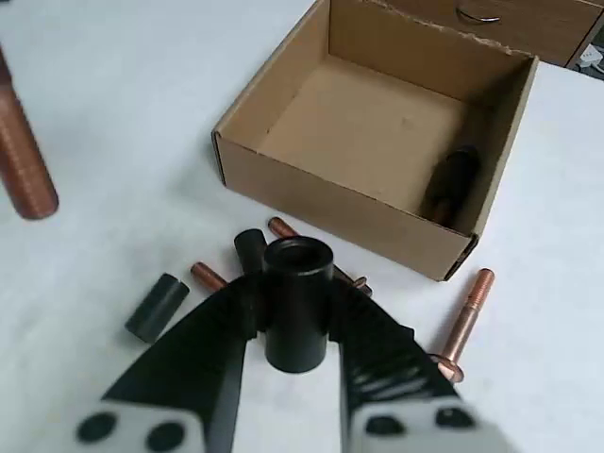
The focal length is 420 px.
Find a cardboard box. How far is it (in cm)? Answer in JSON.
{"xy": [334, 137], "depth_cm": 30.2}
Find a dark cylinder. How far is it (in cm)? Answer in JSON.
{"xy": [305, 334], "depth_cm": 12.7}
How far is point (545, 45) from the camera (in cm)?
101.9
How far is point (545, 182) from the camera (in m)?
0.289
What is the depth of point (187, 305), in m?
0.237
